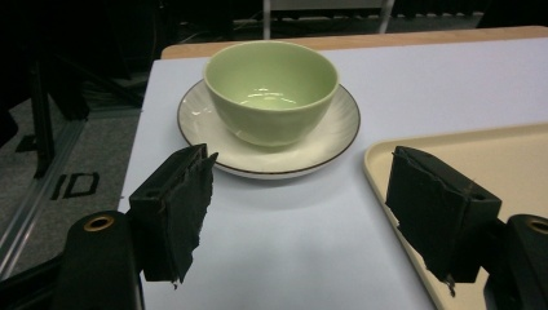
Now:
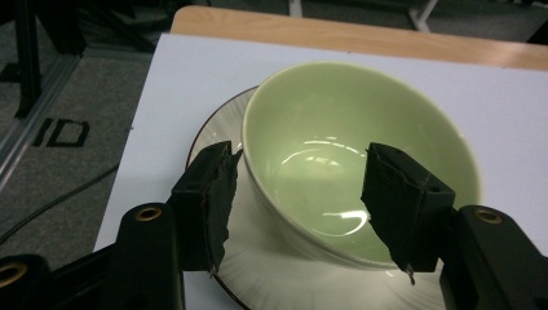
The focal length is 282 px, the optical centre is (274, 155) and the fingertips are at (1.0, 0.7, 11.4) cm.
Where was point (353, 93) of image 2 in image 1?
[279, 59]
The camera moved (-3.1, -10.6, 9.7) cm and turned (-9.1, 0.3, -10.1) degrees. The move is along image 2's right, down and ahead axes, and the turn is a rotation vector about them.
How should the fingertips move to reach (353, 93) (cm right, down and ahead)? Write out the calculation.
Match in image 1: (279, 59)
Lens distortion: small
Corrected for the turn = (279, 59) rotated by (9.1, -0.3, 10.1) degrees = (300, 8)
Parallax in y = 8 − 93 = -85 px
Pixels from centre = 8 − 155 = -147 px
Depth = (focal length × move down − pixels from centre × move ahead) / parallax = (282 × (-10.6) − (-147) × 9.7) / (-85) = (-2989.2 − (-1425.9)) / (-85) = -1563.3 / (-85) = 18.4 cm
Right of the camera = (x − centre x) × depth / focal length = (353 − 274) × 18.4 / 282 = 5.2 cm
Down from the camera = (y − centre y) × depth / focal length = (93 − 155) × 18.4 / 282 = -4.0 cm
From the fingertips = (right, down, depth) − fingertips = (5.2, -4.0, 18.4) − (1.0, 0.7, 11.4) = (4.2, -4.7, 7.0) cm
Between the fingers? no
